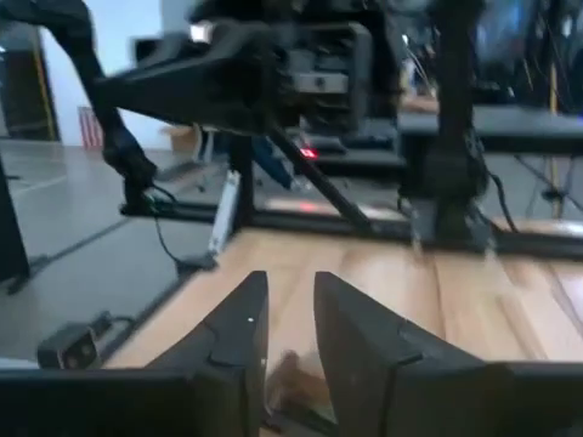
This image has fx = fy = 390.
Is the spot at pixel (150, 244) more distant from the camera than 490 cm?
Nope.
Taking depth into account, what's the distance between the spot at pixel (150, 244) and the spot at pixel (260, 88), in centimeters?
266
From where the camera stands, is the spot at pixel (69, 185) or the spot at pixel (543, 61) closer?
spot at pixel (543, 61)
Please tell me whether the spot at pixel (260, 88) or the spot at pixel (26, 107) is farther from the camera.
spot at pixel (26, 107)
Report the depth value at the spot at pixel (96, 295). (in centimeters)
202
Quick one: depth of the spot at pixel (481, 28), in centimeters?
51
